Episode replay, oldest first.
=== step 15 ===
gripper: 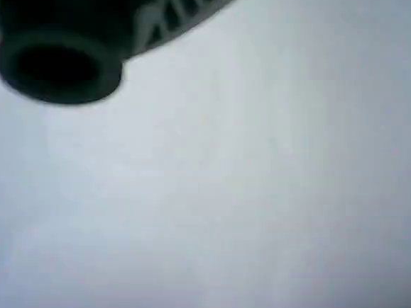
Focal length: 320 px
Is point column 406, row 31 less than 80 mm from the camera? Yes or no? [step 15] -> no
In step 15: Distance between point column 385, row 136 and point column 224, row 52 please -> 119 mm
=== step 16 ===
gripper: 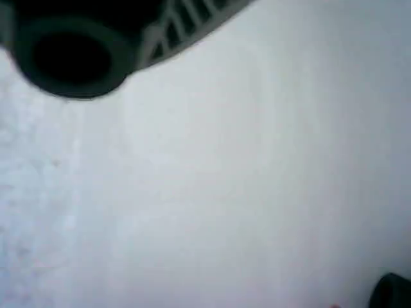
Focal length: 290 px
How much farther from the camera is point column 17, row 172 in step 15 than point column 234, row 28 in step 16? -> 31 mm
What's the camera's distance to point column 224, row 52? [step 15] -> 193 mm
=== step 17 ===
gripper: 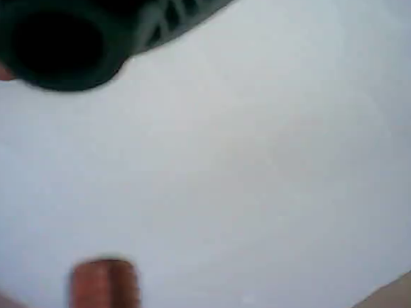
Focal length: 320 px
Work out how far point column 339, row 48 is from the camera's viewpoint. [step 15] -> 190 mm
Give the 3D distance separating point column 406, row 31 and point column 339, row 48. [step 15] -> 39 mm
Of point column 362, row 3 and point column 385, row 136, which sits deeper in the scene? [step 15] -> point column 385, row 136
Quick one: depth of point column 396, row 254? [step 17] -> 200 mm
